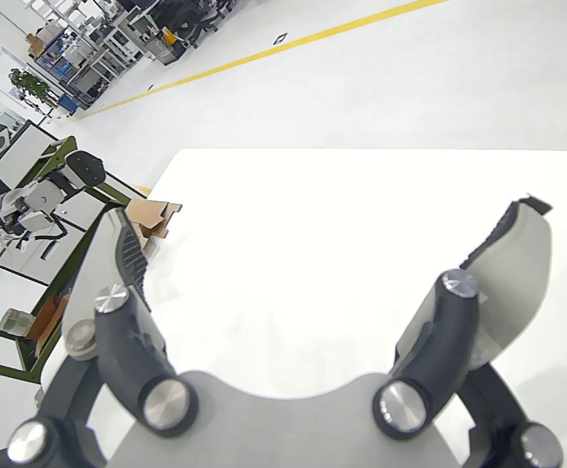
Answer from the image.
quick check: the point at 271,310 or the point at 164,180 closer to cam? Format: JSON
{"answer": "point at 271,310"}
quick check: the point at 472,29 or the point at 166,300 closer to cam? Format: JSON
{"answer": "point at 166,300"}
quick check: the point at 347,207 or the point at 391,276 closer to cam? Format: JSON
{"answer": "point at 391,276"}
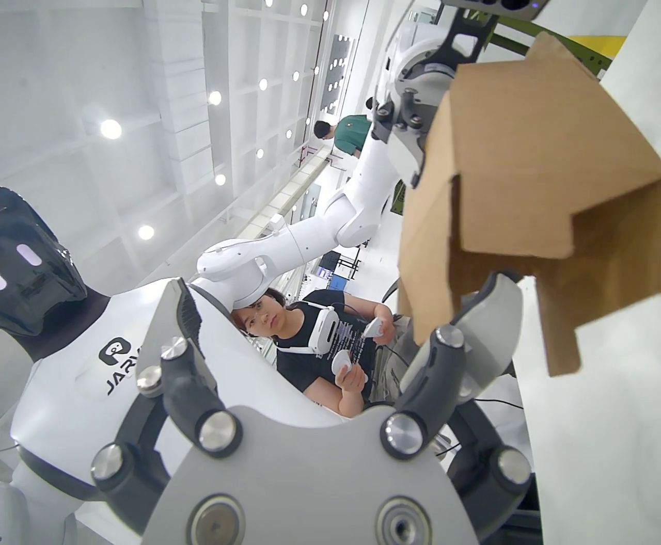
quick check: the point at 166,17 or the point at 307,197 closer to cam? Format: JSON
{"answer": "point at 166,17"}
quick check: the point at 247,142 or the point at 107,75 closer to cam? Format: JSON
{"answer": "point at 107,75"}
